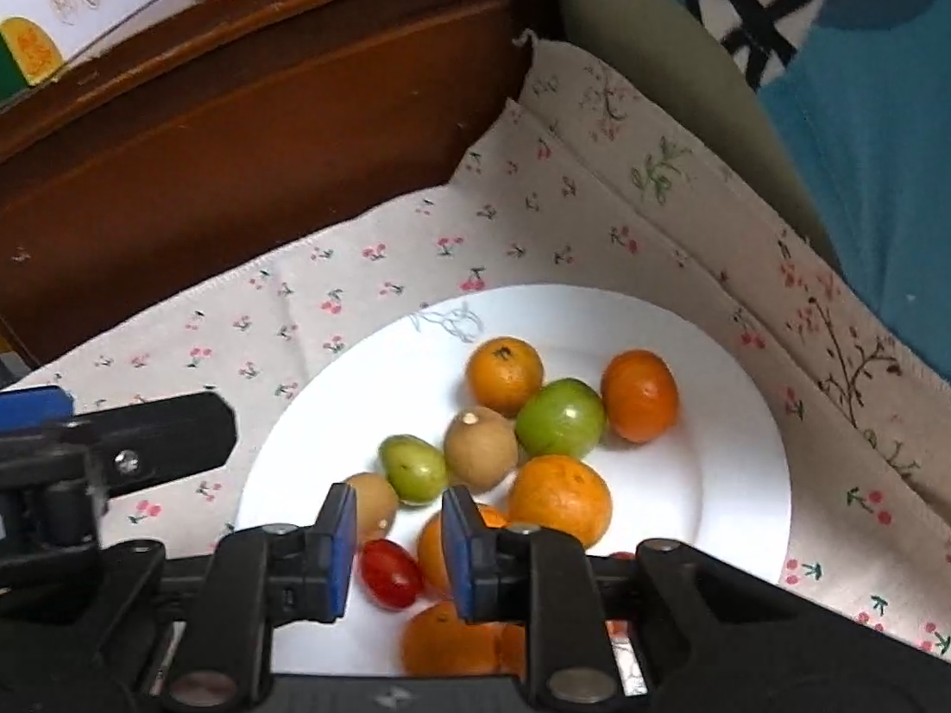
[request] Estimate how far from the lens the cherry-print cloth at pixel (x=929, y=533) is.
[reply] 0.138 m
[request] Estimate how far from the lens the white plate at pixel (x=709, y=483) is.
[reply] 0.199 m
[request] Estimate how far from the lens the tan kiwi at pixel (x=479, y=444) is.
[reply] 0.222 m
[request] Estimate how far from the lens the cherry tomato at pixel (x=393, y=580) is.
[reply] 0.203 m
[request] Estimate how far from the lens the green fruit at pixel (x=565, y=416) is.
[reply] 0.217 m
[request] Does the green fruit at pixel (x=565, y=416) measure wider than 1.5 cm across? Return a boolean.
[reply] true
